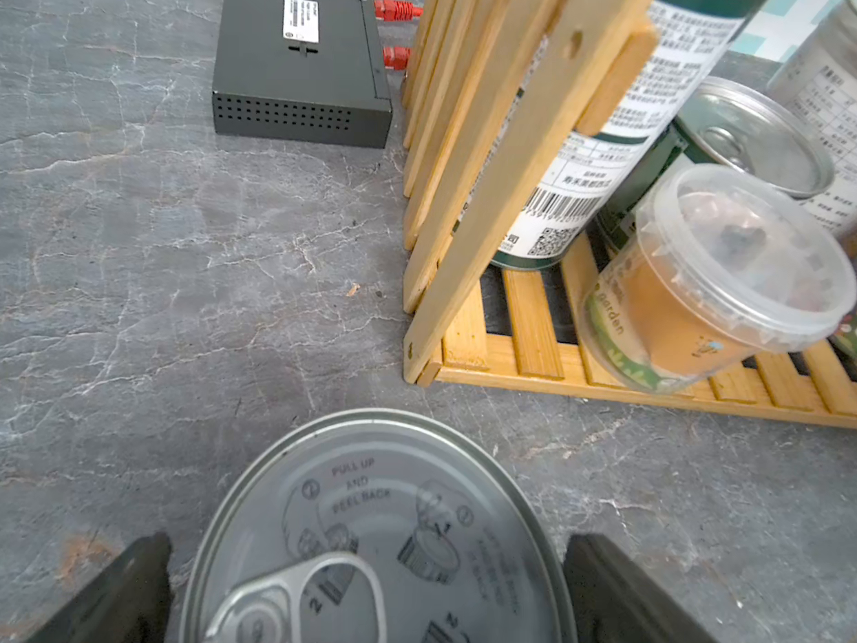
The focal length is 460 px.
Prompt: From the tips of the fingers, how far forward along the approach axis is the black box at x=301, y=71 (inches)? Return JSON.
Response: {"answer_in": 9.0}

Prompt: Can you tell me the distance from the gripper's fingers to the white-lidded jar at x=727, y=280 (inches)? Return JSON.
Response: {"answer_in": 5.3}

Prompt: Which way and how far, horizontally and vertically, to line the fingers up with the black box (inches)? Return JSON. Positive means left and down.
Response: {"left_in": 1.3, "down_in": -3.2}

